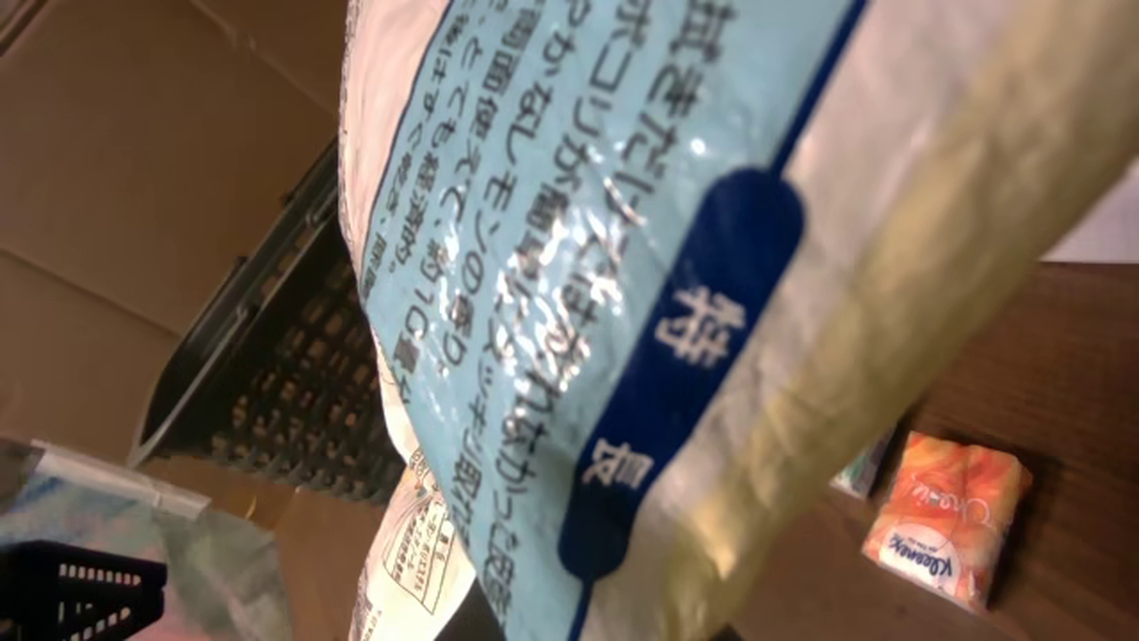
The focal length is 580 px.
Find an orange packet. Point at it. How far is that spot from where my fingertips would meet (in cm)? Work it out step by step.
Where the fingertips would meet: pixel (563, 530), depth ≈ 9.5 cm
Orange packet: pixel (935, 540), depth ≈ 27.4 cm
Ahead = object depth − fingertip depth = 27.4 − 9.5 = 17.9 cm
Right of the fingertips ≈ 17.8 cm
Down from the fingertips ≈ 7.2 cm
Straight-line distance = √(ahead² + right² + down²) = √(17.9² + 17.8² + 7.2²) = 26.3 cm
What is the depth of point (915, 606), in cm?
29.2
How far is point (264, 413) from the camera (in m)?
0.50
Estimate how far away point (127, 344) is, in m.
0.78
